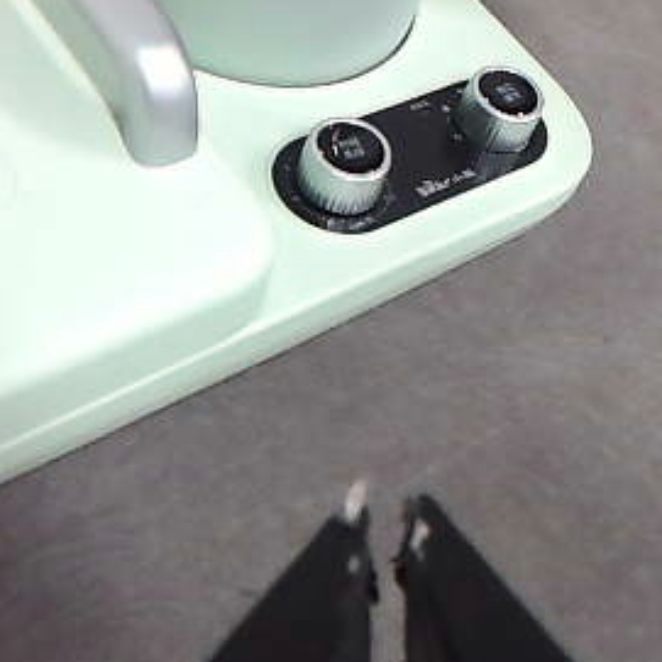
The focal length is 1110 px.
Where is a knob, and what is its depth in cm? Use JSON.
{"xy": [345, 160], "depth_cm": 40.9}
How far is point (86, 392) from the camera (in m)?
0.336
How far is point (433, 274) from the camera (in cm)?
44.1
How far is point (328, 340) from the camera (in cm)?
45.4
